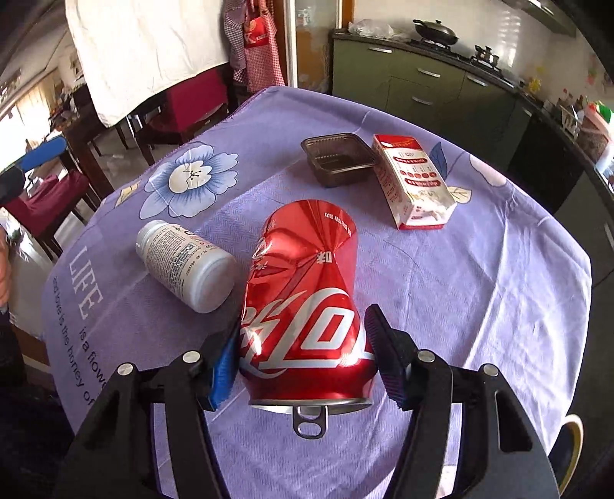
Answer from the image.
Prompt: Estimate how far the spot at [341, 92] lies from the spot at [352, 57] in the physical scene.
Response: 295 mm

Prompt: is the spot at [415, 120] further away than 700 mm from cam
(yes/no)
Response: yes

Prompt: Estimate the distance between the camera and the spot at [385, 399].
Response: 126 mm

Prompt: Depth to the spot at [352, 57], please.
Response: 1122 mm

